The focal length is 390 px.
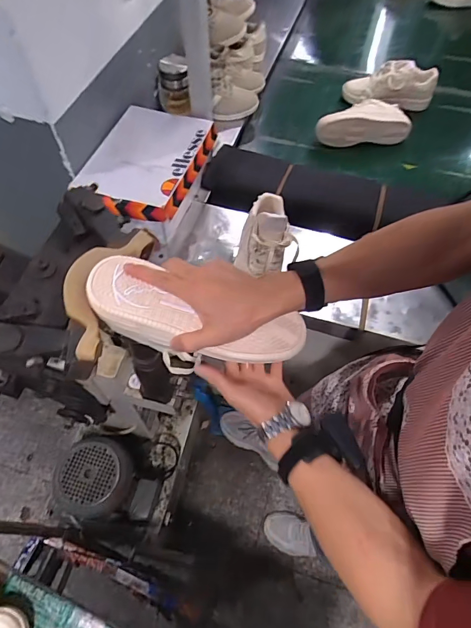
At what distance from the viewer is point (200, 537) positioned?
1.234 m

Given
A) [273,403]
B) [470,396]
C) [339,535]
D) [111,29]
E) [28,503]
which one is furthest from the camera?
[28,503]

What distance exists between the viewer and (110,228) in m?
0.521

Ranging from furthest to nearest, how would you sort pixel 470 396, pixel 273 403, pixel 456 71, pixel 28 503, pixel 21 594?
pixel 28 503 > pixel 456 71 > pixel 21 594 > pixel 273 403 > pixel 470 396

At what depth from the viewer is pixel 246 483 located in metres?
1.342

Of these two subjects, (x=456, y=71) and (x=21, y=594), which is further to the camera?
(x=456, y=71)

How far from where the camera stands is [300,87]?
1219 millimetres

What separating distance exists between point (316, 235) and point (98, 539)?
1.092 meters

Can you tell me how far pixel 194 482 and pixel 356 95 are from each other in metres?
1.302

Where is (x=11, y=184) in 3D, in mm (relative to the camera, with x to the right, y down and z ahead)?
(-548, -317, 962)

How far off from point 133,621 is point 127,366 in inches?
34.56

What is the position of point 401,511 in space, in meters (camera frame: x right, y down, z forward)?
(0.189, 0.224, 0.446)

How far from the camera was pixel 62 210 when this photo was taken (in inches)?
20.42

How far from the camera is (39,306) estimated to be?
46.4cm

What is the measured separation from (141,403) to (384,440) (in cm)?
47.8

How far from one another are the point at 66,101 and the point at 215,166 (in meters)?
0.423

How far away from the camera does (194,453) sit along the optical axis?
1.402 m

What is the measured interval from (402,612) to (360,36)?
1775 mm

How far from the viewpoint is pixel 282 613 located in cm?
115.2

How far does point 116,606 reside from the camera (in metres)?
1.166

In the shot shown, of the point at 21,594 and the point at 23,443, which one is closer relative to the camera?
the point at 21,594

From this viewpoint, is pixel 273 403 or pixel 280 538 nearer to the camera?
pixel 273 403

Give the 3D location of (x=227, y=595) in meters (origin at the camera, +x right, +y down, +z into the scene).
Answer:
(-0.023, 0.817, 1.144)
